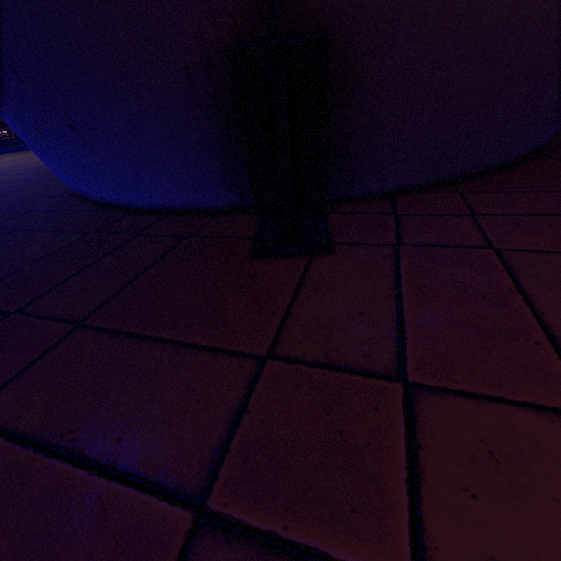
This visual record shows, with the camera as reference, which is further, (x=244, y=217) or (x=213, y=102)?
(x=244, y=217)

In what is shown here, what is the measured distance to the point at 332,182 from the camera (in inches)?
78.7

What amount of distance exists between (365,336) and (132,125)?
1909 mm

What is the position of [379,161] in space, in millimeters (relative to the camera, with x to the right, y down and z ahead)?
(672, -802, 1894)

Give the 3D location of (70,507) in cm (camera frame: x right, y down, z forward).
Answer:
(-49, 53, 66)

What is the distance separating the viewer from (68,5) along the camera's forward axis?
142 cm

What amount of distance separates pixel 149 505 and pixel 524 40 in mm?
2628

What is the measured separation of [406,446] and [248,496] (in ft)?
1.30

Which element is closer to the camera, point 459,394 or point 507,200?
point 459,394

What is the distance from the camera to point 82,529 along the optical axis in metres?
0.62

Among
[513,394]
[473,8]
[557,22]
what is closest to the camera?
[513,394]

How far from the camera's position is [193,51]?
1.43 meters

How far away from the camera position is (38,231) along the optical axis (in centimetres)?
235

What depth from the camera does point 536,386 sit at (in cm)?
78

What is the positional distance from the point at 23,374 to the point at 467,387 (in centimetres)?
149

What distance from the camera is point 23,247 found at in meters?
2.08

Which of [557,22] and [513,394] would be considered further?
[557,22]

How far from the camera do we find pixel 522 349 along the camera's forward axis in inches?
34.9

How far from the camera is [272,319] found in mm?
1129

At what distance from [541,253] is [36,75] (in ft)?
9.81

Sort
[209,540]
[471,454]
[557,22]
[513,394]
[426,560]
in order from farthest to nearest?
1. [557,22]
2. [513,394]
3. [471,454]
4. [209,540]
5. [426,560]

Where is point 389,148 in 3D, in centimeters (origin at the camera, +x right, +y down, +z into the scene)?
(71, -86, 183)

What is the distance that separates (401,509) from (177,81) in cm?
201
